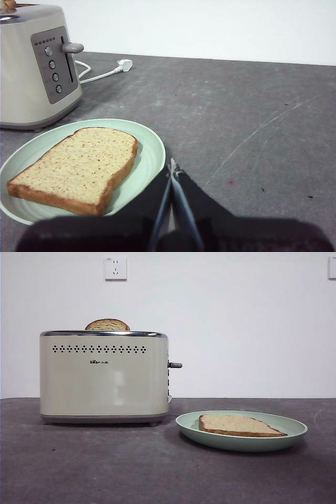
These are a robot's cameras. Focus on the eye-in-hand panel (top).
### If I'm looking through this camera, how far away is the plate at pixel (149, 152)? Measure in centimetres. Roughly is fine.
34 cm.

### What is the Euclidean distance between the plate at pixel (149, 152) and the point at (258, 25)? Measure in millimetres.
529 mm.

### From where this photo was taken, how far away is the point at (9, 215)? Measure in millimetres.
234 mm.

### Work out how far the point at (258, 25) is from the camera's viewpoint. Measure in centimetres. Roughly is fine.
66 cm.

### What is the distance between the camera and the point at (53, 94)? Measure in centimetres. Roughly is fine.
39 cm.

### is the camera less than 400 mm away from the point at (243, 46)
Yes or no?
No.

